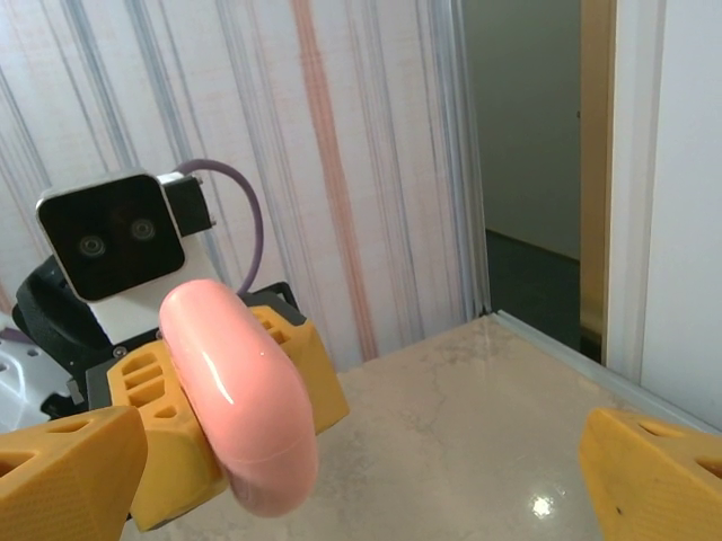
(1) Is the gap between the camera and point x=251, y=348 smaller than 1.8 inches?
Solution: no
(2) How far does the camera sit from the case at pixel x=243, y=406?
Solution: 3.3 inches or so.
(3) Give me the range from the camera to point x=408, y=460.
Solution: Around 22.5 inches.
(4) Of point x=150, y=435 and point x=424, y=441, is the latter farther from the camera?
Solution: yes
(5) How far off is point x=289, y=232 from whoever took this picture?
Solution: 29.5 inches, roughly.
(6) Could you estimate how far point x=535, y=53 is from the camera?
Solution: I'd estimate 98.7 inches.
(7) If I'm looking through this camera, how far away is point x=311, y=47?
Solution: Close to 26.7 inches.
